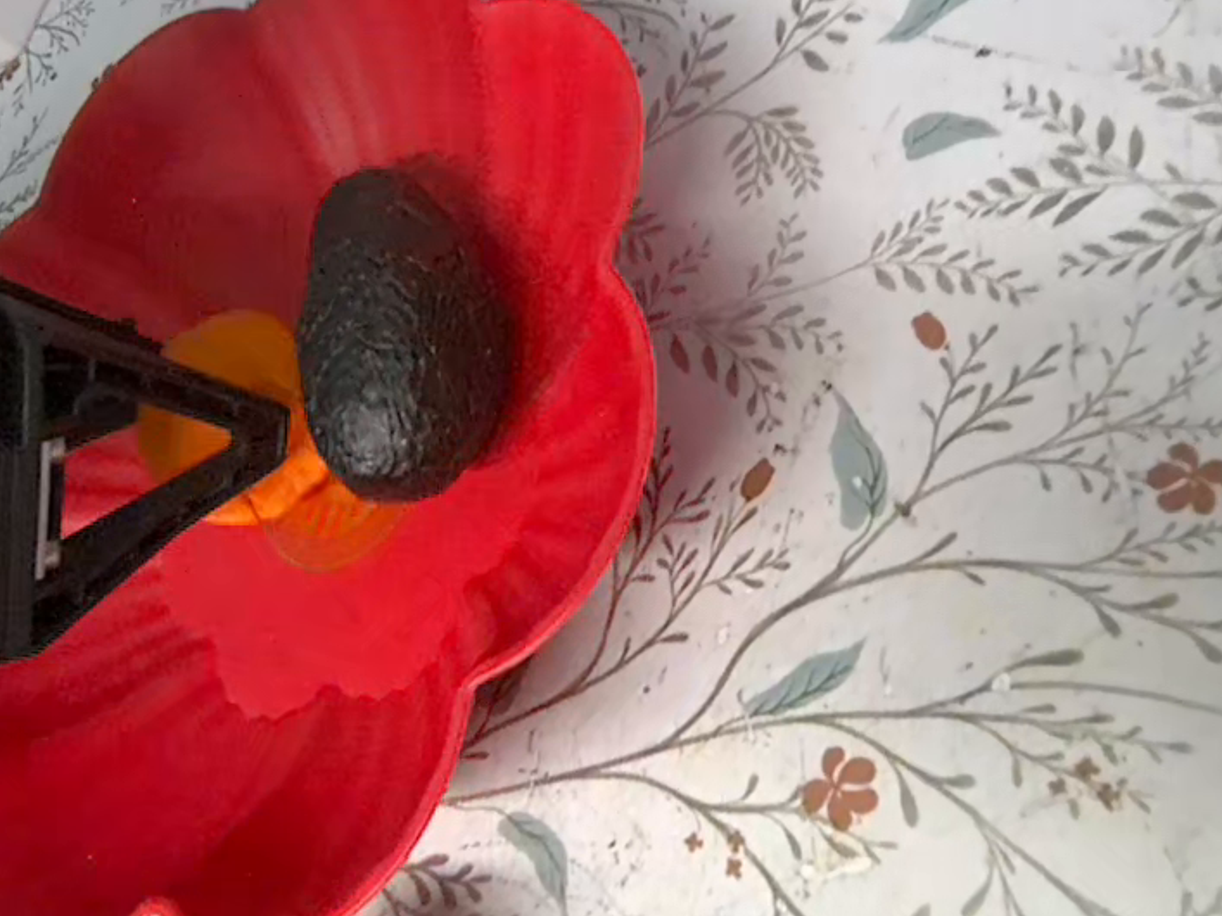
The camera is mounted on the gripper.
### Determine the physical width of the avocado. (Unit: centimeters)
5.2 centimetres

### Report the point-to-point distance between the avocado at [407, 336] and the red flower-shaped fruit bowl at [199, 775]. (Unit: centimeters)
12.3 centimetres

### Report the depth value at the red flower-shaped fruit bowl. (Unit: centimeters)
30.2 centimetres

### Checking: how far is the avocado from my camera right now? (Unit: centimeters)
27.1 centimetres

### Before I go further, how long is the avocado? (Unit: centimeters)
7.8 centimetres

